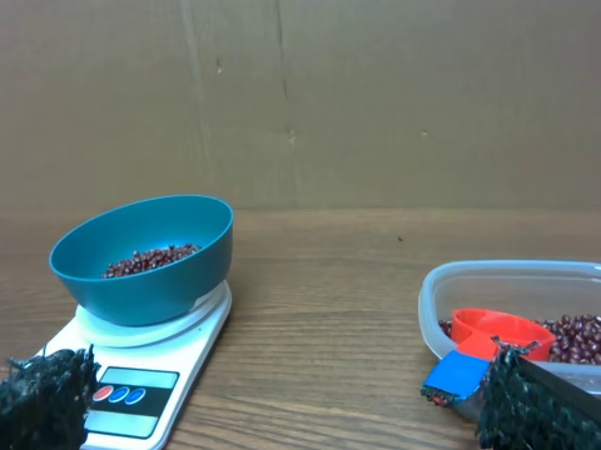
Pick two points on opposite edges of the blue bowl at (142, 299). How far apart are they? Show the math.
True span: about 13.9 cm
Opposite edges: (68, 288), (232, 234)
Apparent span = sqrt((232 - 68)^2 + (288 - 234)^2) = 173 px
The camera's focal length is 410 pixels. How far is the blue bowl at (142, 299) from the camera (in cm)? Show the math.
Distance = focal length * true span / apparent span = 410 * 13.9 / 173 = 32.9 cm
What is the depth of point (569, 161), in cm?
53.3
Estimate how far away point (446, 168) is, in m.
0.574
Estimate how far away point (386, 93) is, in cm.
55.0
